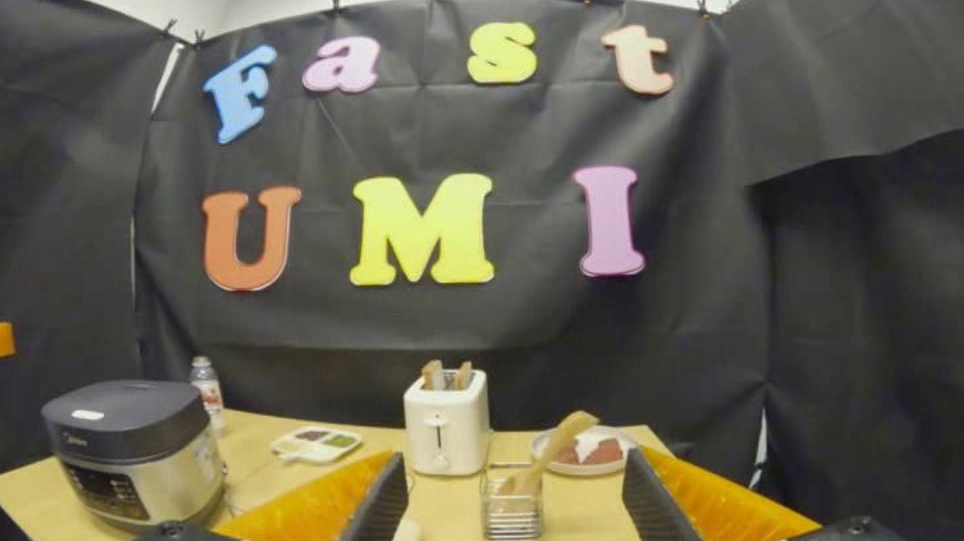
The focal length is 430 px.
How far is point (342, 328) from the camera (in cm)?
101.6
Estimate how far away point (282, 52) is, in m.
1.02
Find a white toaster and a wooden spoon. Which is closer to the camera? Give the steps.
White toaster: at (447, 421), depth ≈ 65.6 cm
Wooden spoon: at (554, 445), depth ≈ 49.4 cm
Depths: 49.4 < 65.6
Answer: wooden spoon
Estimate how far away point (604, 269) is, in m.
1.03
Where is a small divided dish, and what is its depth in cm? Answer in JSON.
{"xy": [315, 445], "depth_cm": 74.5}
